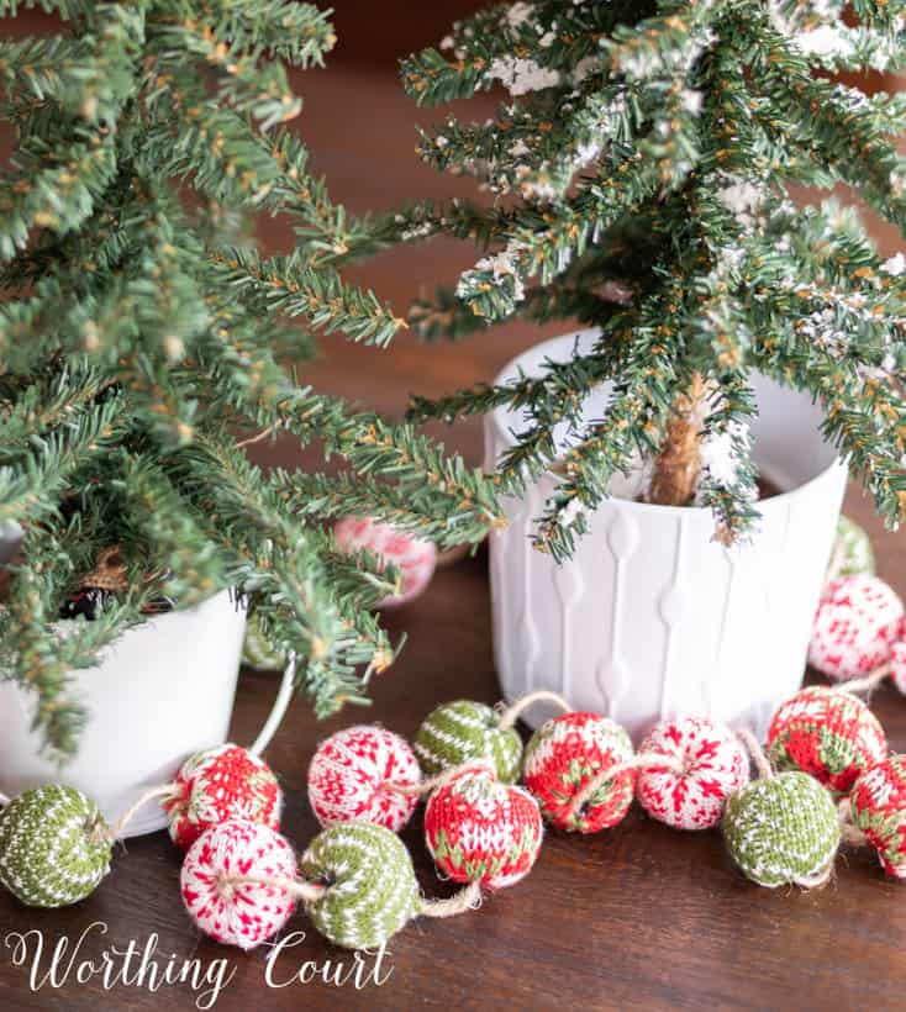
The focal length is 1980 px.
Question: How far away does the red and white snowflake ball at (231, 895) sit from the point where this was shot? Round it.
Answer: Around 66 cm

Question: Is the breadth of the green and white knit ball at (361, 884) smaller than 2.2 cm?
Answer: No

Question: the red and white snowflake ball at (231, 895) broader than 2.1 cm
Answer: Yes

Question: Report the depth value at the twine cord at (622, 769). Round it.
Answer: Around 71 cm

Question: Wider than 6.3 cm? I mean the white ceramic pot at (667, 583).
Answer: Yes

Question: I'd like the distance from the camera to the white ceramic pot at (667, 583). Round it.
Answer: Around 73 cm

